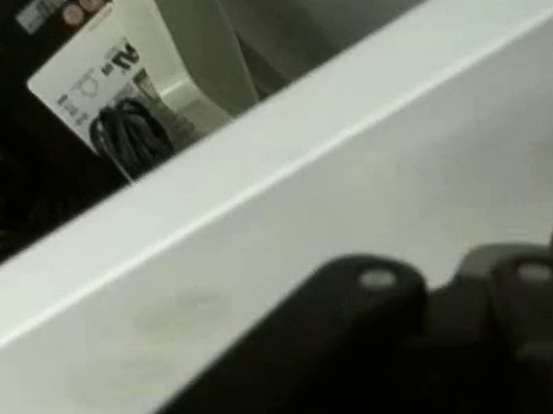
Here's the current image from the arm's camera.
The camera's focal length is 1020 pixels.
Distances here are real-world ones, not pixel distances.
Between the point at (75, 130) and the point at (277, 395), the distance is 34 cm.
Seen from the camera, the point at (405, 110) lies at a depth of 18 cm.
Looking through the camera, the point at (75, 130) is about 43 cm away.
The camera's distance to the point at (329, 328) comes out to 11 cm.
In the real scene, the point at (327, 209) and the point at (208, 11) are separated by 27 cm, point to point.
